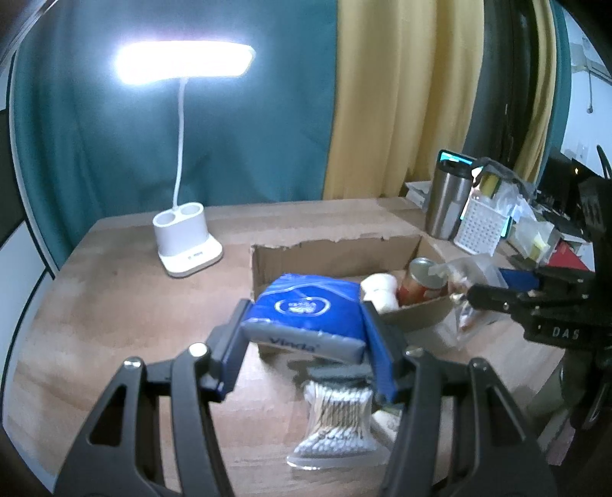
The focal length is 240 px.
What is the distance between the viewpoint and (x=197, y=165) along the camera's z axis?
44.5 centimetres

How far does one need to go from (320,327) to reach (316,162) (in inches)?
18.97

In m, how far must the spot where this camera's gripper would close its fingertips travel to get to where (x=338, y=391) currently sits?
0.112

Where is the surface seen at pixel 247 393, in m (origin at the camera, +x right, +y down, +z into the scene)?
(-0.058, 0.148, 0.199)

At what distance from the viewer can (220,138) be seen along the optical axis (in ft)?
1.378

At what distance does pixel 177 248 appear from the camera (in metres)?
0.340

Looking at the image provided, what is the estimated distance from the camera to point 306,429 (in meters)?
0.172

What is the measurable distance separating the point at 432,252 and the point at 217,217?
1.378ft

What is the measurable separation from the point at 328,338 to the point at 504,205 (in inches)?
18.47

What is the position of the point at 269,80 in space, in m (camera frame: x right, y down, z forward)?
(-0.069, -0.322, 0.366)

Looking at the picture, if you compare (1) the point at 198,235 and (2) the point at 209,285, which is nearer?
(2) the point at 209,285

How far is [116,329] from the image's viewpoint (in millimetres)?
225

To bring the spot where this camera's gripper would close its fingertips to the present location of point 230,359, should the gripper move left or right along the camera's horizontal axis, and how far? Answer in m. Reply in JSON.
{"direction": "left", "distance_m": 0.027}

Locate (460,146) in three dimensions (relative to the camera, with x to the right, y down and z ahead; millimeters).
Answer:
(458, -299, 533)

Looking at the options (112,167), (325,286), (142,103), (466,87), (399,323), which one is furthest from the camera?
(466,87)

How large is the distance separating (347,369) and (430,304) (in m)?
0.121

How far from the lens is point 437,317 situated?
264mm

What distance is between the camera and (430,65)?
417mm

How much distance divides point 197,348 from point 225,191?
0.483 meters

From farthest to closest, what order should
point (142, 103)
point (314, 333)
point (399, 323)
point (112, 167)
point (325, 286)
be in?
point (112, 167) → point (142, 103) → point (399, 323) → point (325, 286) → point (314, 333)

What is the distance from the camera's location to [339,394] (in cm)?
17.8

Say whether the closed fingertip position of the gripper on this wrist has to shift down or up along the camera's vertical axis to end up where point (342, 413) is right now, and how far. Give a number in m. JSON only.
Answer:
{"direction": "down", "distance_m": 0.109}

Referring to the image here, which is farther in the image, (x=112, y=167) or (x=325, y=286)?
(x=112, y=167)

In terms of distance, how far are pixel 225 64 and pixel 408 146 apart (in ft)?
1.713

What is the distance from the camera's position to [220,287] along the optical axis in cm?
31.7

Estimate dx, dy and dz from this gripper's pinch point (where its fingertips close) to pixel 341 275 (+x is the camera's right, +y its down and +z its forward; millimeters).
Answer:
(54, 7, 212)

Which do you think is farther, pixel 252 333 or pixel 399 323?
pixel 399 323
